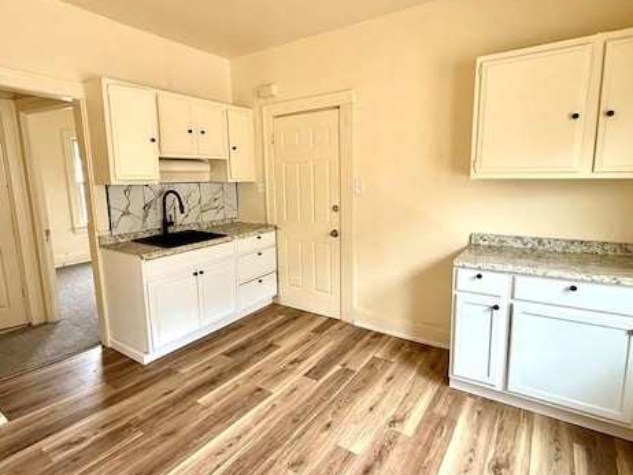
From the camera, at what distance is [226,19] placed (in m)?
2.88

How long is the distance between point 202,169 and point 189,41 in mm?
1179

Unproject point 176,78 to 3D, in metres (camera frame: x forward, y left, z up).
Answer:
(3.37, 1.32, 1.49)

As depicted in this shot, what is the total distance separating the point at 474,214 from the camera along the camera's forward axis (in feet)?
8.74

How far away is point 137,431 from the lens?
6.87 ft

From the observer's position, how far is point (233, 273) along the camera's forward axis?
3378mm

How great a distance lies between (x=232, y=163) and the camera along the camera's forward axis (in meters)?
3.56

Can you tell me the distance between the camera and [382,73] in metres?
2.93

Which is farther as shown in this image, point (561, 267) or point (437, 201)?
point (437, 201)

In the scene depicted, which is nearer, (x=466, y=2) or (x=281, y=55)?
(x=466, y=2)

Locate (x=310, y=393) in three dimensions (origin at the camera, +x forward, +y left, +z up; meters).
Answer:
(2.42, 0.04, -1.04)

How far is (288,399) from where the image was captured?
7.76 feet

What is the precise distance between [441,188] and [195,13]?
2338 millimetres

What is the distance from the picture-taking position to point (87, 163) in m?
2.80

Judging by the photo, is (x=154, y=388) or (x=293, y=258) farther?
(x=293, y=258)

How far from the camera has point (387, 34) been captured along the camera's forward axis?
2.87 m

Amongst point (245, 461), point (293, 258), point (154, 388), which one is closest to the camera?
point (245, 461)

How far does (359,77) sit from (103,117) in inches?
79.8

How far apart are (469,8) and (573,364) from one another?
2399 mm

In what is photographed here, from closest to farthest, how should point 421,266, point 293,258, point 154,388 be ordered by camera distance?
1. point 154,388
2. point 421,266
3. point 293,258

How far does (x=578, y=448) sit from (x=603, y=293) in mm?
831

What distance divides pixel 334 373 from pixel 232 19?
9.44ft

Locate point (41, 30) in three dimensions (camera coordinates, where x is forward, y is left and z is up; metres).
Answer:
(2.49, 1.91, 1.44)
